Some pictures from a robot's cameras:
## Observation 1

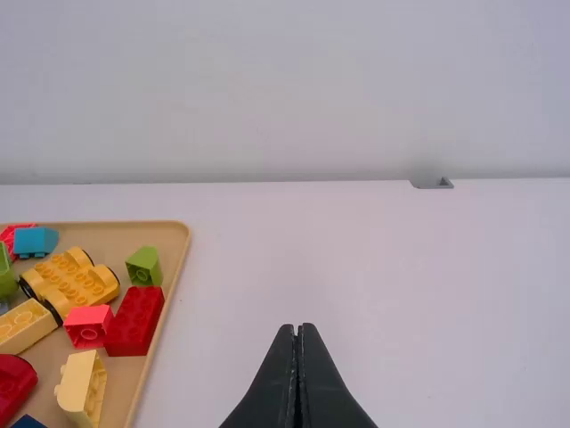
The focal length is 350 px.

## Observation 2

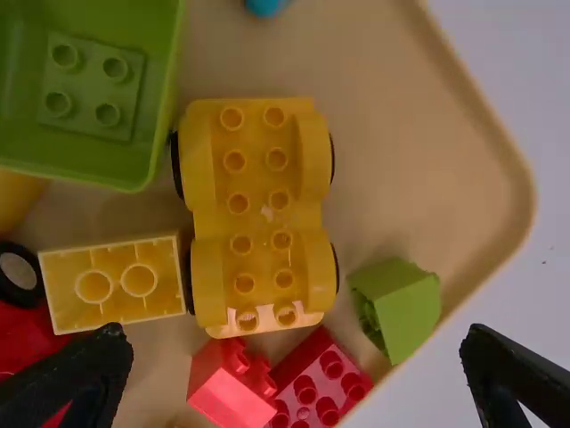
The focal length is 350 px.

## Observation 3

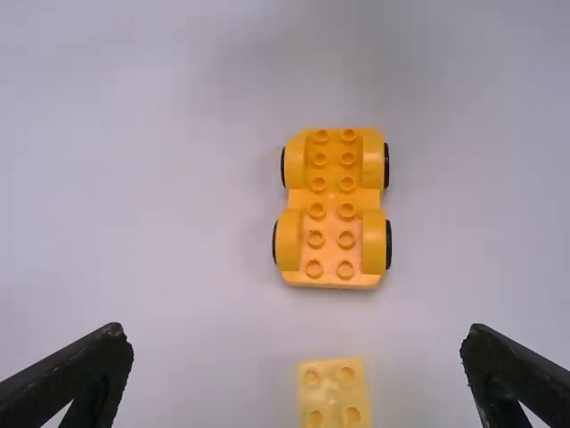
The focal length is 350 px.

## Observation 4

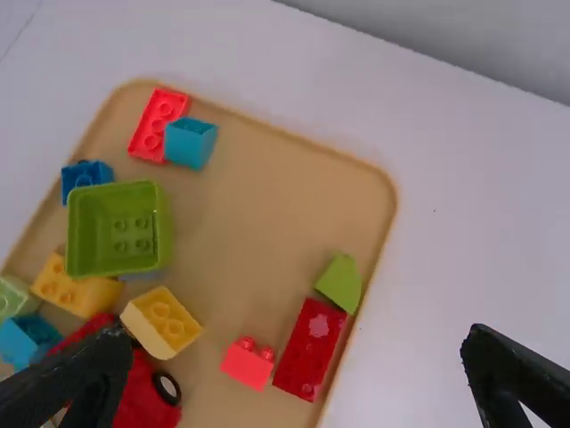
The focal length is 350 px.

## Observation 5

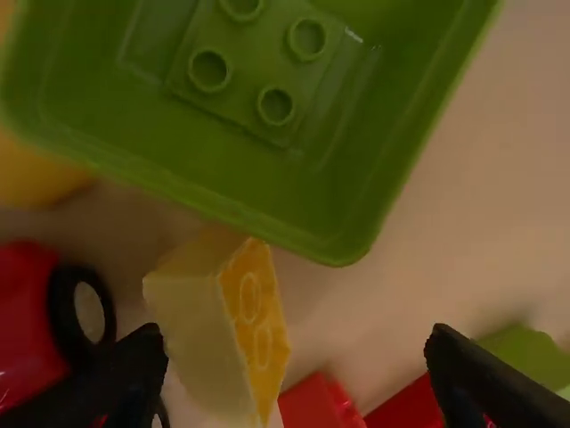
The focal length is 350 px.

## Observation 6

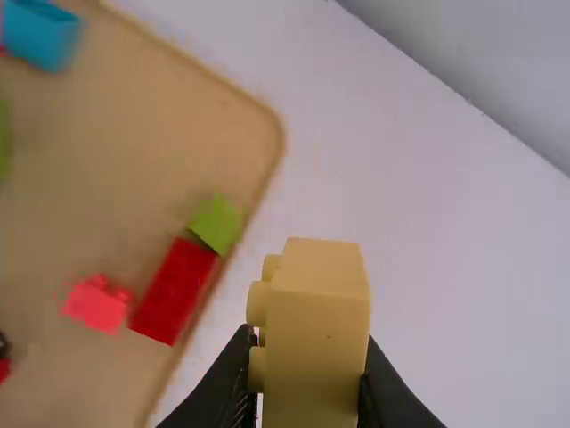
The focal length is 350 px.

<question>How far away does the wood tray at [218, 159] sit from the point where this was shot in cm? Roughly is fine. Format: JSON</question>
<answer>{"value_cm": 26}</answer>
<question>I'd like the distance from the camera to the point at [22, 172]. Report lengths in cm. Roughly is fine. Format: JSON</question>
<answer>{"value_cm": 22}</answer>
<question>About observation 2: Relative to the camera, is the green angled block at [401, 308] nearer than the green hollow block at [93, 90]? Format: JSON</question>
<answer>{"value": false}</answer>
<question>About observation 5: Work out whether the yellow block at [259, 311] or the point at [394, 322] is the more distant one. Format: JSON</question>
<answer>{"value": "point at [394, 322]"}</answer>
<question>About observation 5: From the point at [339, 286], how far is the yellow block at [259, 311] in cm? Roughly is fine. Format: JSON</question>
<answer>{"value_cm": 5}</answer>
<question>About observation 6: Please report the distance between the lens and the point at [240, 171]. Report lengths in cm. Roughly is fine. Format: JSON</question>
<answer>{"value_cm": 27}</answer>
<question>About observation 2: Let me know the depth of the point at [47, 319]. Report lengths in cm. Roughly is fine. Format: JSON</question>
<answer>{"value_cm": 13}</answer>
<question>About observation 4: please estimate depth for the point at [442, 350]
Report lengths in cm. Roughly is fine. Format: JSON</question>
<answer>{"value_cm": 26}</answer>
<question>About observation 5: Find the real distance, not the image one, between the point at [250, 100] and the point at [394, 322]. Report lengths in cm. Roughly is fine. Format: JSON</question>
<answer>{"value_cm": 10}</answer>
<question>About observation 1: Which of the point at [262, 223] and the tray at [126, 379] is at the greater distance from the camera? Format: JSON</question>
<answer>{"value": "point at [262, 223]"}</answer>
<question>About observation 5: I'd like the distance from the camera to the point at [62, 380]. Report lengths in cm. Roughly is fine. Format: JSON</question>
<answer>{"value_cm": 6}</answer>
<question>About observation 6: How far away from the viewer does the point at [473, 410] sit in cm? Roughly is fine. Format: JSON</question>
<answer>{"value_cm": 31}</answer>
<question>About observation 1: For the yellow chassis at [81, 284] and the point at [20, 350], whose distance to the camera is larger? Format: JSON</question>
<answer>{"value": "yellow chassis at [81, 284]"}</answer>
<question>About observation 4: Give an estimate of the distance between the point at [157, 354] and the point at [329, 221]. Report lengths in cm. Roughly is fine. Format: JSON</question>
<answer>{"value_cm": 16}</answer>
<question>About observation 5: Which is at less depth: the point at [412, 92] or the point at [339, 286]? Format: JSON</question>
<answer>{"value": "point at [412, 92]"}</answer>
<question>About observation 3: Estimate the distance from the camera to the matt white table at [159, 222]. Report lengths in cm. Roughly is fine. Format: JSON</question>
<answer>{"value_cm": 23}</answer>
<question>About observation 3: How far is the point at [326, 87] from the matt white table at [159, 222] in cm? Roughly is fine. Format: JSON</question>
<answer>{"value_cm": 15}</answer>
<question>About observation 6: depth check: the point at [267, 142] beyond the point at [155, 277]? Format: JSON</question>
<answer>{"value": true}</answer>
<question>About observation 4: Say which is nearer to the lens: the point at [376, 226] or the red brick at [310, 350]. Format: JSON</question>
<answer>{"value": "red brick at [310, 350]"}</answer>
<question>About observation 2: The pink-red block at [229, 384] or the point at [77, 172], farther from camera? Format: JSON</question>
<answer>{"value": "pink-red block at [229, 384]"}</answer>
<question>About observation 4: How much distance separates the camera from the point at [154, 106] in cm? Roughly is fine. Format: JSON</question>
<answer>{"value_cm": 30}</answer>
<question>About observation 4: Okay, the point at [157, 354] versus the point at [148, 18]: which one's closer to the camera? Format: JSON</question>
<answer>{"value": "point at [157, 354]"}</answer>
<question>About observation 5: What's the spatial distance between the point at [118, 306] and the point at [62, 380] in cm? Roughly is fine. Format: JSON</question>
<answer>{"value_cm": 5}</answer>
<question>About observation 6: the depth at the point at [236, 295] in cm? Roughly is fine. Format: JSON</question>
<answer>{"value_cm": 26}</answer>
